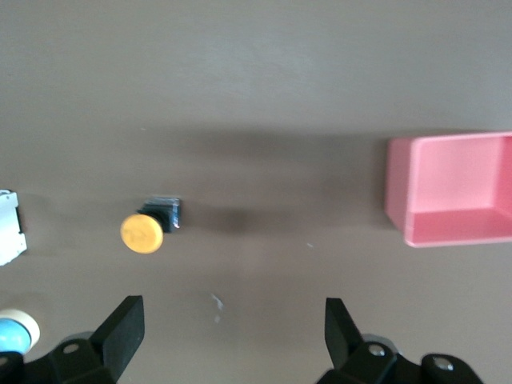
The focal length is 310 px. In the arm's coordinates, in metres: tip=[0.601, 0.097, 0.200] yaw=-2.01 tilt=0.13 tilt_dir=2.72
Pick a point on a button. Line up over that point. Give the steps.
Button: pixel (143, 232)
Where the gripper would land: (246, 199)
Error right in the image ≈ -0.096 m
Error up in the image ≈ -0.009 m
Image right, in the arm's axes = (cos(yaw), sin(yaw)) = (cos(-2.01), sin(-2.01)) = (-0.425, -0.905)
Image up, in the arm's axes = (-sin(yaw), cos(yaw)) = (0.905, -0.425)
Move = error right * image right + error up * image up = -0.096 * (-0.425, -0.905) + (-0.009) * (0.905, -0.425) = (0.033, 0.091) m
Goal = tip + move = (0.601, 0.097) + (0.033, 0.091) = (0.634, 0.188) m
Length of the move = sqrt(0.033^2 + 0.091^2) = 0.097 m
Lined up before moving (within 0.02 m)? 0.097 >= 0.02, so no
